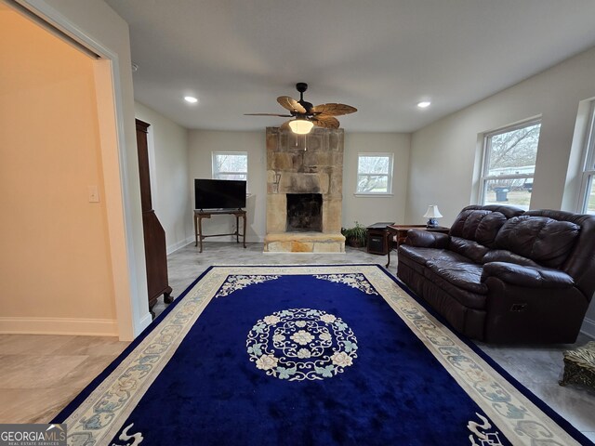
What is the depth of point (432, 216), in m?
3.78
